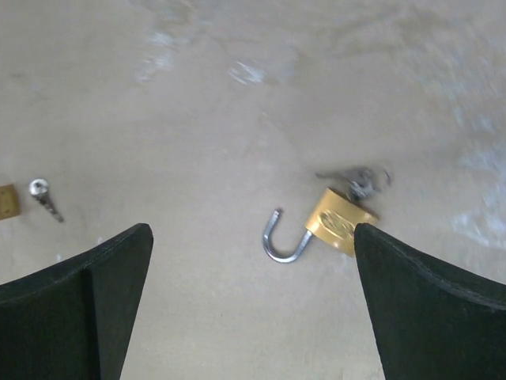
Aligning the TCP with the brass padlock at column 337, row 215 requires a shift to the right.
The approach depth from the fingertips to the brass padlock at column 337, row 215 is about 4.5 cm.
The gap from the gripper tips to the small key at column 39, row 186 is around 25.1 cm.
